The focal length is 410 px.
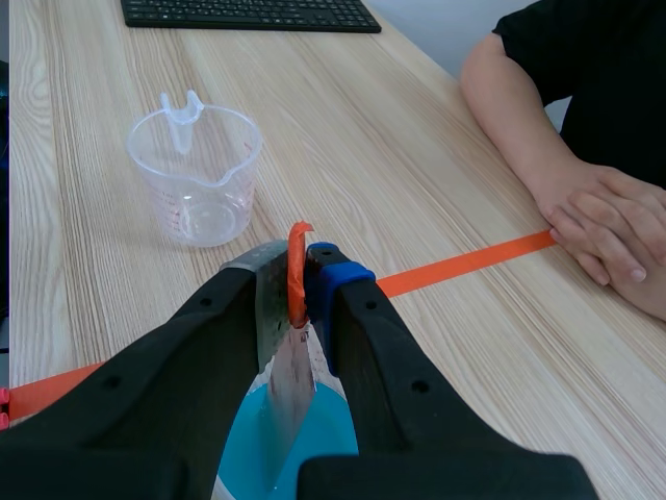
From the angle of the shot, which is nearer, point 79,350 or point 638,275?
point 79,350

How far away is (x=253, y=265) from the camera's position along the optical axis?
107 mm

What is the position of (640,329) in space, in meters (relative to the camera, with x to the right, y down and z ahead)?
(0.277, 0.076, 0.369)

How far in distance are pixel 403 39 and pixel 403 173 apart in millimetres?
396

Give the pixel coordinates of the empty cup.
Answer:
[199, 172]

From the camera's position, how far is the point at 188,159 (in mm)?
348

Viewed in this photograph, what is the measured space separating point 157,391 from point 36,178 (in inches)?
15.18

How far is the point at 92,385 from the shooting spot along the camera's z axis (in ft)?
0.203

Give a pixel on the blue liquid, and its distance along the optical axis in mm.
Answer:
(245,444), 224 mm

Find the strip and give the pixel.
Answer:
(291, 384)

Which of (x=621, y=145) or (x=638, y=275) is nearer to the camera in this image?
(x=638, y=275)

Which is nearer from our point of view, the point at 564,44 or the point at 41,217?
the point at 41,217

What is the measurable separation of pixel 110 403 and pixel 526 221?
458 millimetres

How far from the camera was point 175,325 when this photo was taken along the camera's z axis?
0.078 meters

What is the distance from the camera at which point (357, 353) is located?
3.36 inches

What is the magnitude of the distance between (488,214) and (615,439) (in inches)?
9.18

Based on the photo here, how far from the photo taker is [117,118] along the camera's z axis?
0.432 meters

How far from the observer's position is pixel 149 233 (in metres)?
0.340

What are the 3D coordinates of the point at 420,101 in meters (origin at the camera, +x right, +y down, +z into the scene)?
(0.118, -0.209, 0.584)

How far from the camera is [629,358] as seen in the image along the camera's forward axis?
34.5cm
